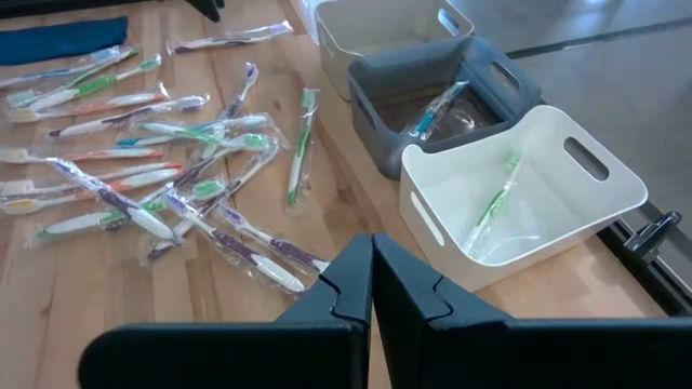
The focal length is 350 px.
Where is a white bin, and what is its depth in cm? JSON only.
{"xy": [563, 203], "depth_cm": 38.9}
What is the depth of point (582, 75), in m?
1.929
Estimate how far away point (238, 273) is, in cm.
33.8
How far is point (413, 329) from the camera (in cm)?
6.8
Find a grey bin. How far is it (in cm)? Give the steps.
Location: (400, 79)
Opposite edges: (356, 129), (509, 59)
Apparent size = sqrt((509 - 356)**2 + (129 - 59)**2) = 168 px
Physical size ~ 20.7 cm
Distance from the camera = focal length * physical size / apparent size = 350 * 20.7 / 168 = 43.1 cm
